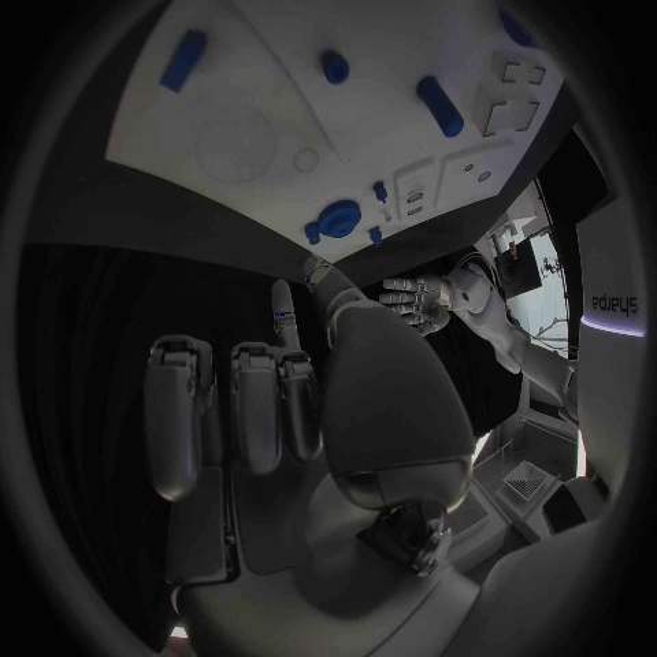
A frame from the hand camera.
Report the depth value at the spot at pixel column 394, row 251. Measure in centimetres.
44.5 cm

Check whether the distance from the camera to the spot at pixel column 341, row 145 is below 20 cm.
Yep

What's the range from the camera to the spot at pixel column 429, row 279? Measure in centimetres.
35.0 cm

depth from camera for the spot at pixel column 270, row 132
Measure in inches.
4.2 in

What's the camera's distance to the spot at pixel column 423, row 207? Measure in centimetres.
25.1 cm

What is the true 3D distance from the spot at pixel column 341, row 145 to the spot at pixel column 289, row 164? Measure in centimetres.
4.8 cm

